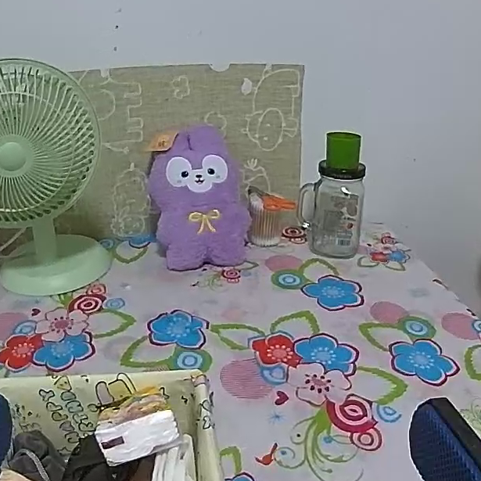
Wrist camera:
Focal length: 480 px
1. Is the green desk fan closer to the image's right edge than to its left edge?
no
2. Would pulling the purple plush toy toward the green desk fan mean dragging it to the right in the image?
no
